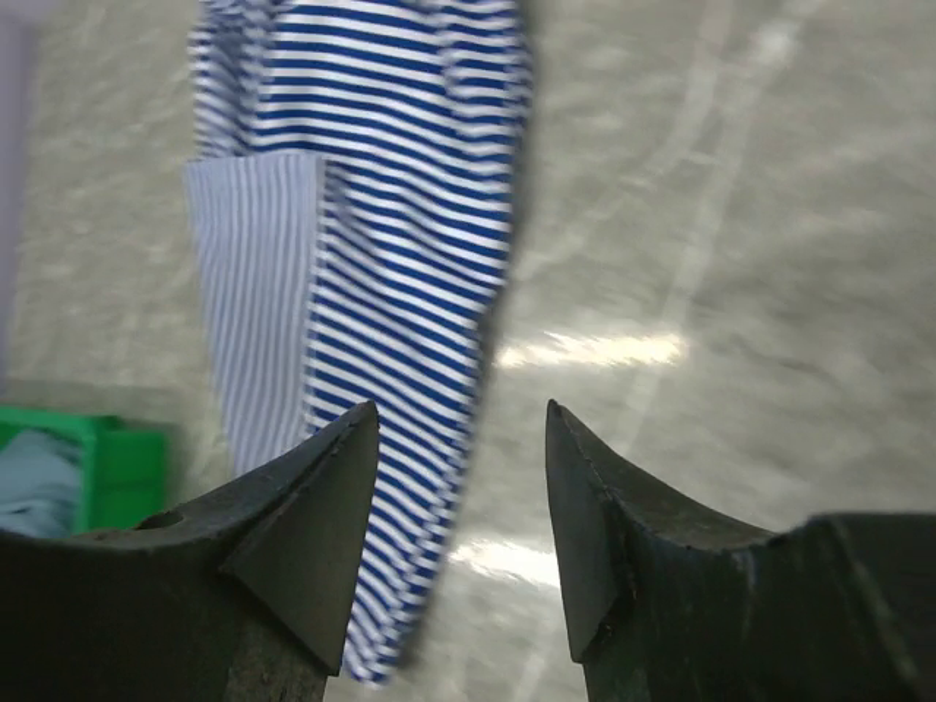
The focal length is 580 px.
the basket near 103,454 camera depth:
39 cm.
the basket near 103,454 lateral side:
Left.
